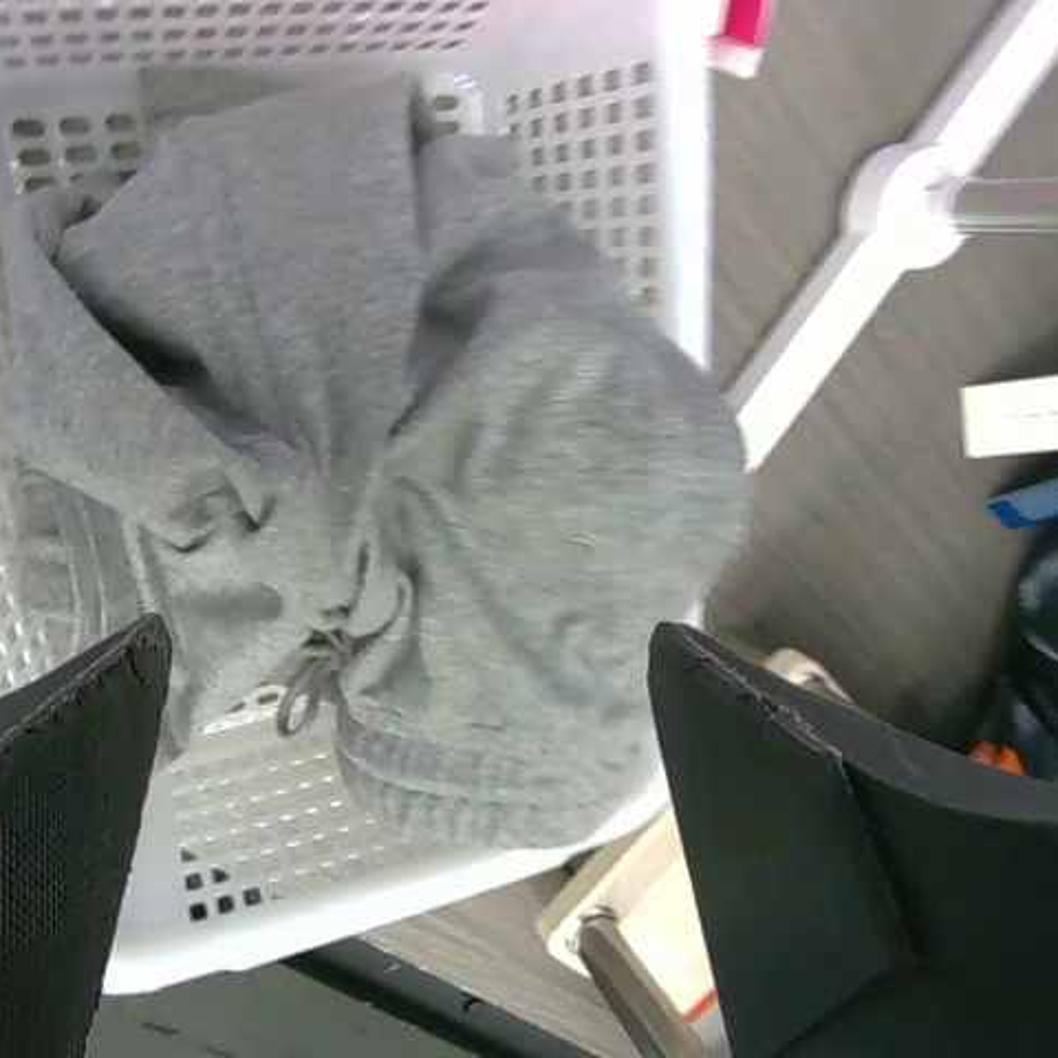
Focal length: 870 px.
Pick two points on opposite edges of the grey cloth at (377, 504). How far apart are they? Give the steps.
True size ≈ 24.5 cm
Opposite edges: (112, 190), (625, 798)
Size in the image = √((625 − 112)² + (798 − 190)²) = 796 px
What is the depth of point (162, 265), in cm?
21.0
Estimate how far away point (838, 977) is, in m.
0.085
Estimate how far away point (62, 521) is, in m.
0.291
